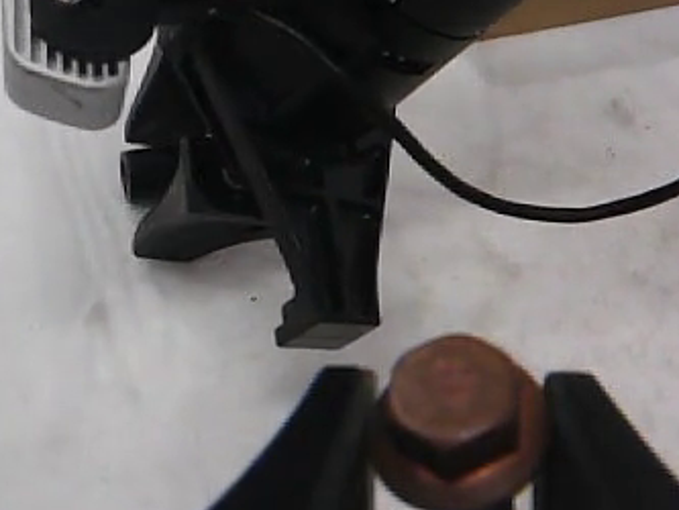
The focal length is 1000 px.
Operator: Compute the depth difference, pixel (x=584, y=149) minus pixel (x=217, y=453). Measure in cm.
Robot: approx. 8.8 cm
Operator: Estimate how far from the lens pixel (x=431, y=286) is. Measure in cm.
Robot: approx. 35.1 cm
Operator: Does the camera see pixel (x=176, y=388) at a greater distance than pixel (x=553, y=162)?
Robot: no
Operator: Can you estimate how far pixel (x=443, y=80) is from pixel (x=217, y=453)? Measure in cm.
Robot: approx. 17.8 cm
Operator: Now determine: pixel (x=421, y=380) or pixel (x=443, y=80), which is farther from the camera?
Robot: pixel (x=443, y=80)
